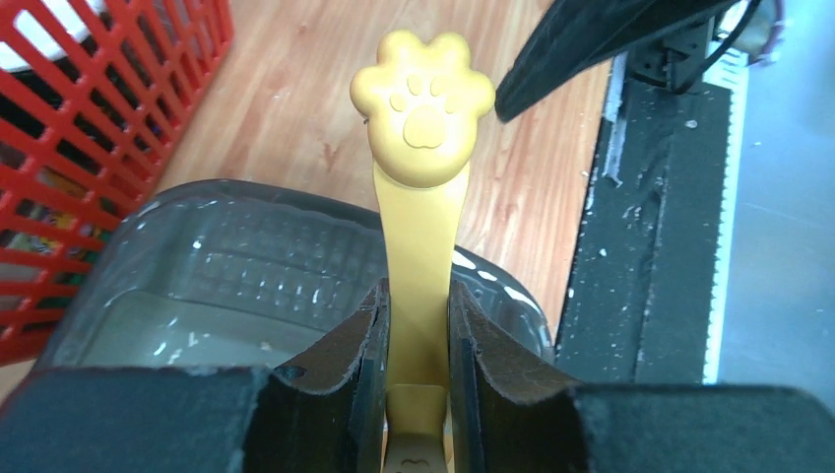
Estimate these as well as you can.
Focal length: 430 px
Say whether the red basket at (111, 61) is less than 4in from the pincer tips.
No.
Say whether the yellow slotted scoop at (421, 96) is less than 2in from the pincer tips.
No.
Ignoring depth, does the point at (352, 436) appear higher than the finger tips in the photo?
No.
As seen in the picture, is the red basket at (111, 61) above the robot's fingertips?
Yes.
